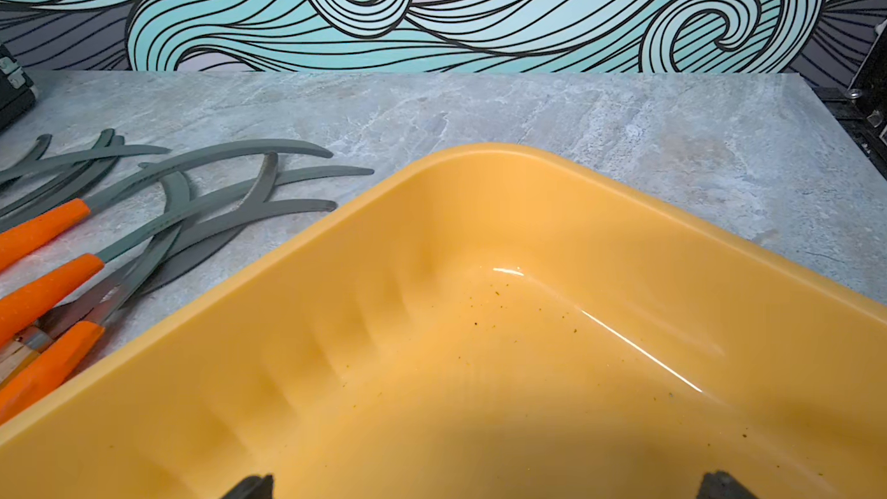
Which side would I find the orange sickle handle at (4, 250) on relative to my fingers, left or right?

left

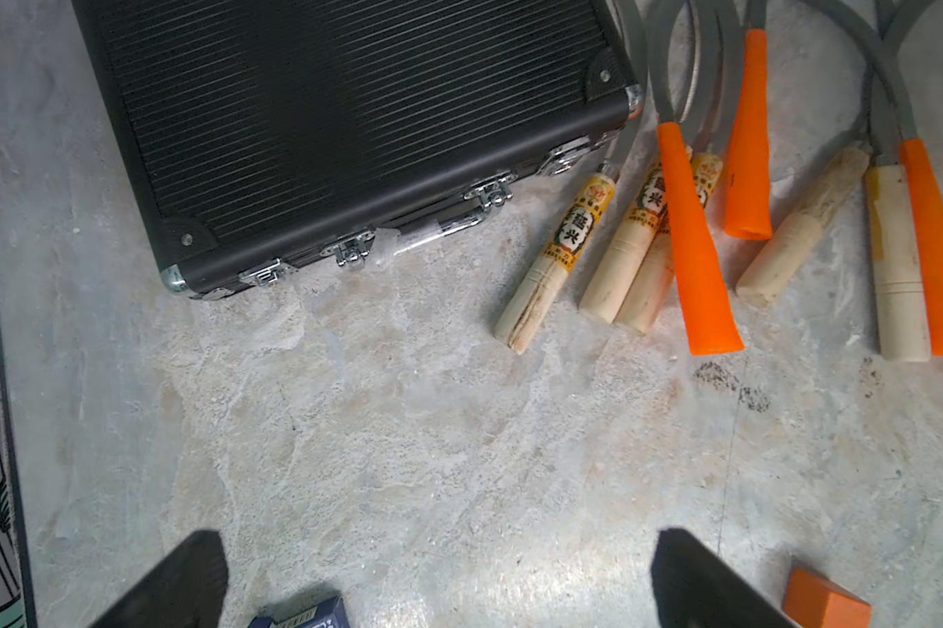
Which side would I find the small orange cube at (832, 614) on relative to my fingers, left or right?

right

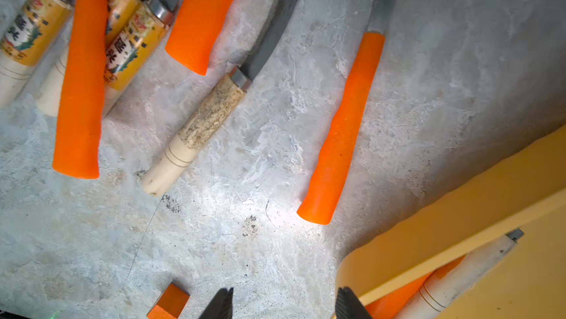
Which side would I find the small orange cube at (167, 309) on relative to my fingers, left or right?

left

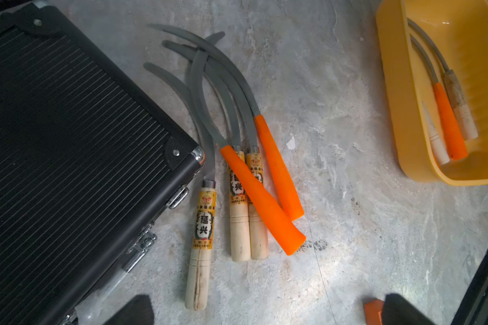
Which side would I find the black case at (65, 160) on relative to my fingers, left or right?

left

